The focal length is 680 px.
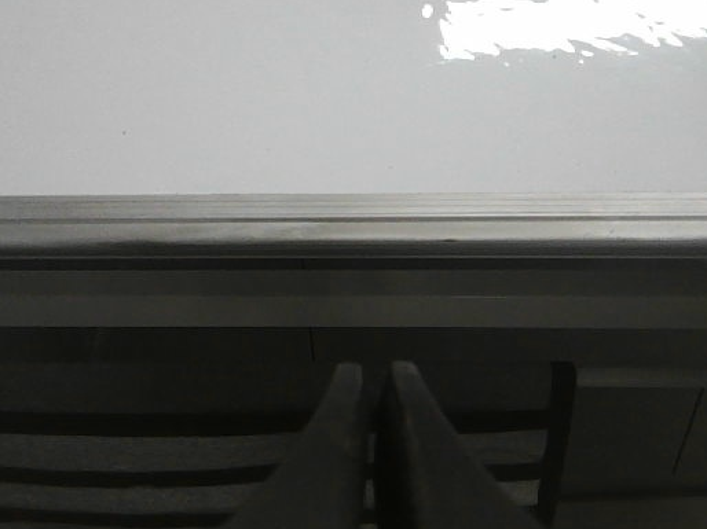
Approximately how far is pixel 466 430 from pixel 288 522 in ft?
1.025

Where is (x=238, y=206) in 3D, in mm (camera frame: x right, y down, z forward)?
(-42, -21, 248)

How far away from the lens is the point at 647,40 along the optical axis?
0.810 feet

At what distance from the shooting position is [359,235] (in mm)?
239

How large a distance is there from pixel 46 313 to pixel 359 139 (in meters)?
0.145

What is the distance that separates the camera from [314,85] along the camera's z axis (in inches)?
10.13

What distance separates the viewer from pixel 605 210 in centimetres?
23.7

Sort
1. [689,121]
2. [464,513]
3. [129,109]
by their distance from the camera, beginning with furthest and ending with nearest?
[129,109], [689,121], [464,513]

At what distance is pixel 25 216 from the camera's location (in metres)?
0.250

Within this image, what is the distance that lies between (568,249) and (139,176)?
0.160 meters

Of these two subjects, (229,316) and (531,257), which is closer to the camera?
(531,257)

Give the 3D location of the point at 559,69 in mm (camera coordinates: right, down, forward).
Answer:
(77, -73, 249)

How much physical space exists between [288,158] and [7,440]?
0.250 metres

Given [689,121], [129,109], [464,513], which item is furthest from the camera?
[129,109]

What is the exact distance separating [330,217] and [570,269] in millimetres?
89

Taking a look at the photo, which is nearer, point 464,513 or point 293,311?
point 464,513

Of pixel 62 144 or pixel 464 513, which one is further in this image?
pixel 62 144

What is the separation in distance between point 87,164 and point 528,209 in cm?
16.6

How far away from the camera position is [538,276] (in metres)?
0.247

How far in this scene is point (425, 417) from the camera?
0.309 ft

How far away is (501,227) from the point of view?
239mm

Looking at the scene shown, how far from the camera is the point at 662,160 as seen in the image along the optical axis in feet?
0.792

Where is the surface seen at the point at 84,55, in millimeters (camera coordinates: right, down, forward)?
(-105, -82, 266)
